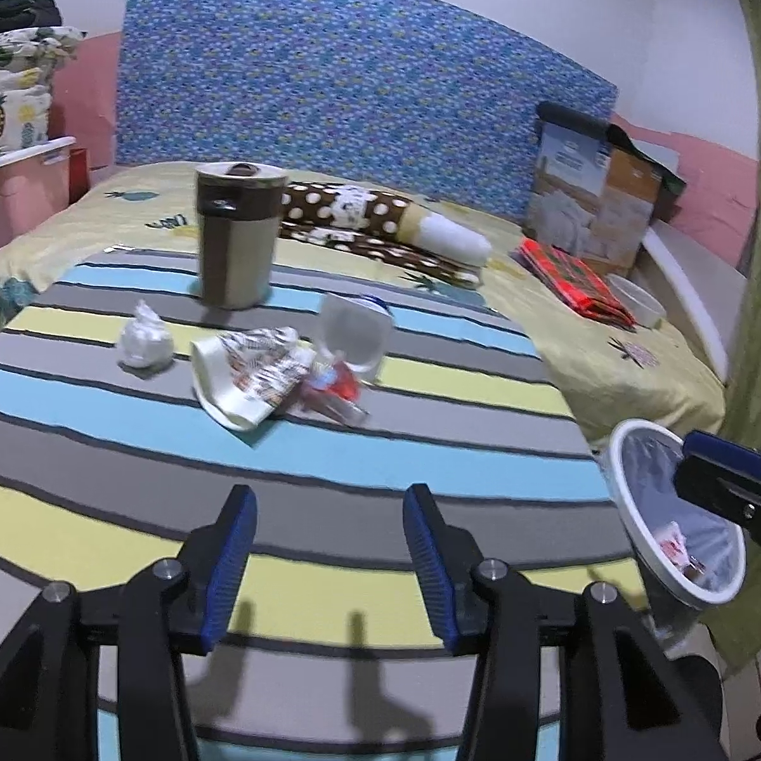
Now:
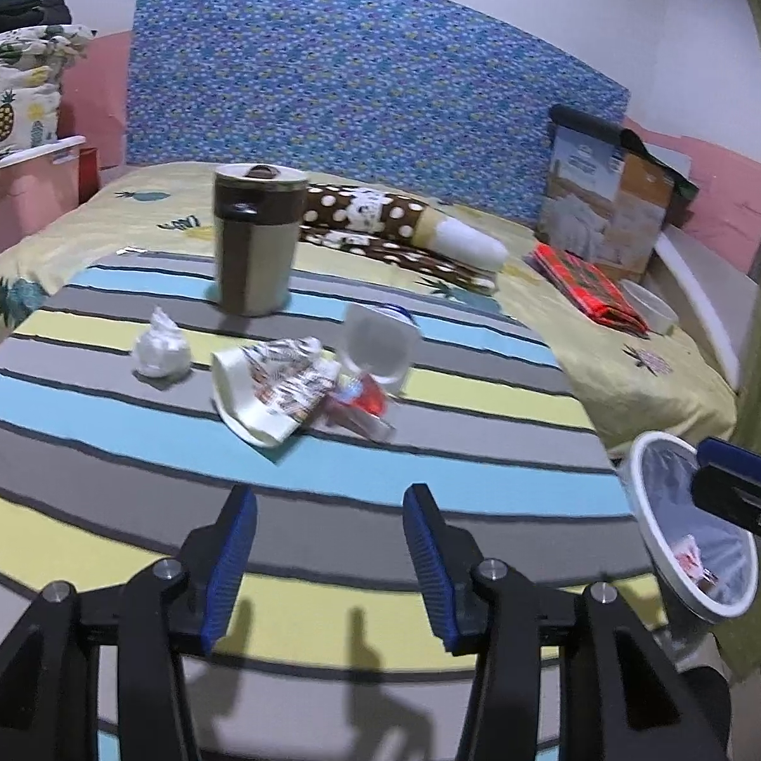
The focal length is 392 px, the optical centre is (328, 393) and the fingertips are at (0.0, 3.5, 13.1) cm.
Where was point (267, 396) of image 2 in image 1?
[244, 383]
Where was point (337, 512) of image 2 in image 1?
[312, 492]
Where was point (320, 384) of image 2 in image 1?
[295, 371]
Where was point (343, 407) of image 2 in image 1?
[318, 393]
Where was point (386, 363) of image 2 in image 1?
[362, 352]
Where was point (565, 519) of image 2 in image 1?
[541, 502]
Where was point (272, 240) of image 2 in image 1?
[251, 236]
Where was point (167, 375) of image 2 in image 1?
[150, 365]
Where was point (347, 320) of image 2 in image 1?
[324, 311]
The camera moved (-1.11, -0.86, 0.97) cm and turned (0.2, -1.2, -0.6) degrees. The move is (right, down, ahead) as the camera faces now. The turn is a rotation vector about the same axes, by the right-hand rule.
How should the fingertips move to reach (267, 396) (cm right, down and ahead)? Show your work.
In image 1: (244, 383)
Lens distortion: small
Corrected for the turn = (244, 383) rotated by (-0.2, 1.2, 0.6) degrees = (253, 384)
Disparity in x = 253 − 267 = -14 px
Pixels from centre = 253 − 328 = -75 px
Depth = (focal length × move right − pixels from centre × move ahead) ÷ disparity = (392 × (-1.11) − (-75) × 0.97) ÷ (-14) = (-435.12 − (-72.75)) ÷ (-14) = -362.37 ÷ (-14) = 25.9 cm
Right of the camera = (x − centre x) × depth ÷ focal length = (267 − 328) × 25.9 ÷ 392 = -4.0 cm
Down from the camera = (y − centre y) × depth ÷ focal length = (396 − 393) × 25.9 ÷ 392 = 0.2 cm
From the fingertips = (right, down, depth) − fingertips = (-4.0, 0.2, 25.9) − (0.0, 3.5, 13.1) = (-4.0, -3.3, 12.8) cm
Between the fingers? no
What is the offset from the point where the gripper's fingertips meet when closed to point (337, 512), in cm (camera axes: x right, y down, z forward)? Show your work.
In image 1: (312, 492)
Lens distortion: small
Corrected for the turn = (312, 492) rotated by (-0.2, 1.2, 0.6) degrees = (319, 493)
Disparity in y = 493 − 512 = -19 px
Pixels from centre = 493 − 393 = 100 px
Depth = (focal length × move down − pixels from centre × move ahead) ÷ disparity = (392 × (-0.86) − 100 × 0.97) ÷ (-19) = (-337.12 − 97) ÷ (-19) = -434.12 ÷ (-19) = 22.8 cm
Right of the camera ≈ 0.6 cm
Down from the camera ≈ 7.1 cm
From the fingertips = (right, down, depth) − fingertips = (0.6, 7.1, 22.8) − (0.0, 3.5, 13.1) = (0.6, 3.6, 9.7) cm
Between the fingers? no
